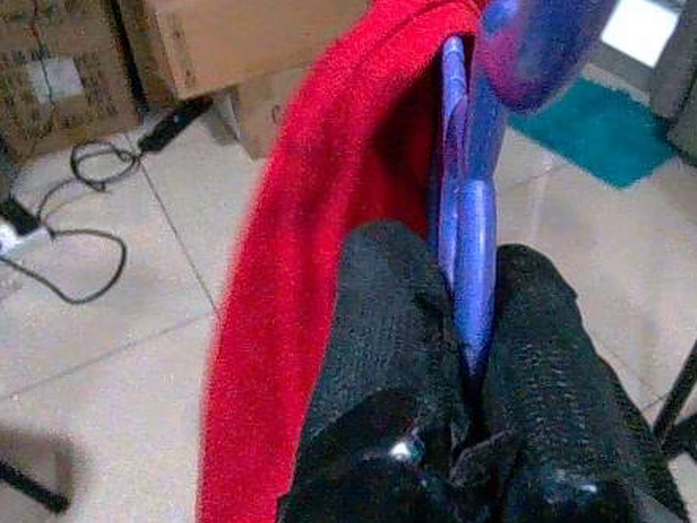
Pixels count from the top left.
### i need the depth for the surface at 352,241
Looks like 8.4 centimeters.

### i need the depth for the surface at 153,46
Looks like 129.7 centimeters.

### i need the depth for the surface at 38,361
Looks like 110.0 centimeters.

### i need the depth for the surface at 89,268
Looks like 123.8 centimeters.

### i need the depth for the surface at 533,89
Looks like 5.9 centimeters.

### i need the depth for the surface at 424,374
Looks like 6.4 centimeters.

